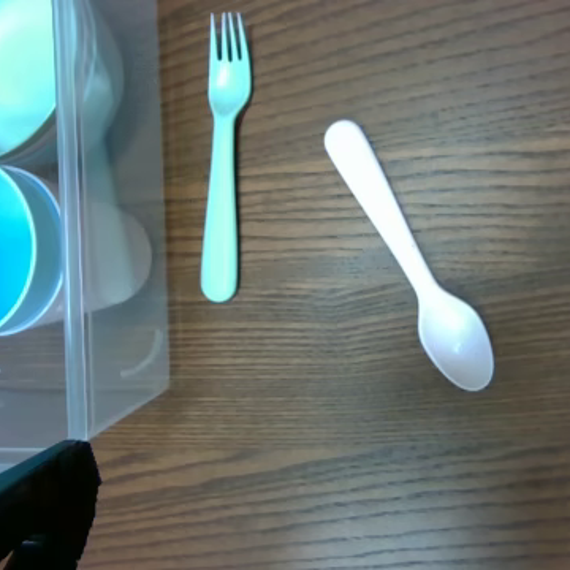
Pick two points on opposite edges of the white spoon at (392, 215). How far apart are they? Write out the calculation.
Physical span ≈ 15.8 cm
Edges: (346, 121), (479, 389)
Span in pixels = √((479 − 346)² + (389 − 121)²) = 299 px
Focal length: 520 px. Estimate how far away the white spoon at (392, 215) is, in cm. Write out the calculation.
Distance from the camera = focal length × physical span ÷ span in pixels = 520 × 15.8 ÷ 299 = 27.5 cm
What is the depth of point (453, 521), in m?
0.280
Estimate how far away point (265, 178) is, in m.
0.294
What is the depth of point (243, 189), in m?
0.297
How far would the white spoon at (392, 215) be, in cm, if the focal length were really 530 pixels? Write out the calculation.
Distance from the camera = focal length × physical span ÷ span in pixels = 530 × 15.8 ÷ 299 = 28.0 cm
